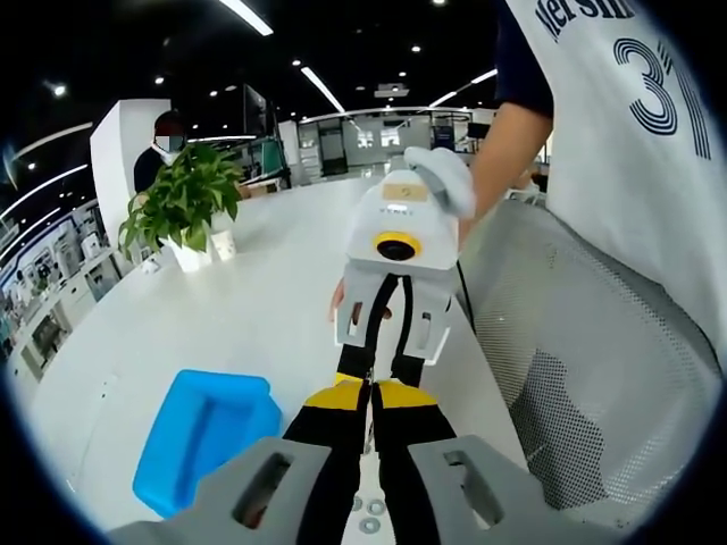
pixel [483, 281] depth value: 32 centimetres.
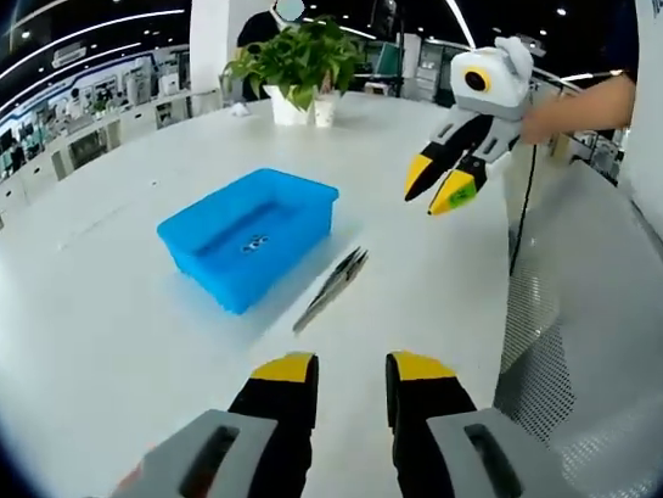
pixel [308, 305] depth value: 23 centimetres.
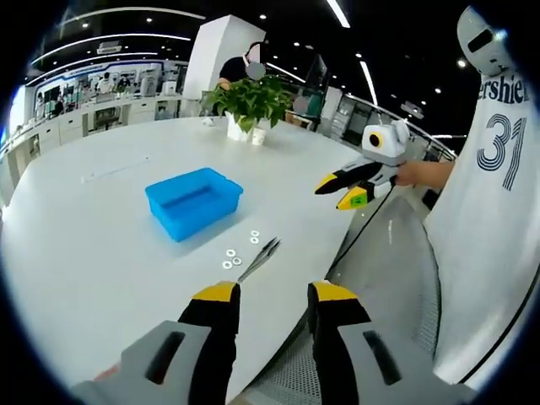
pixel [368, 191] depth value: 24 centimetres.
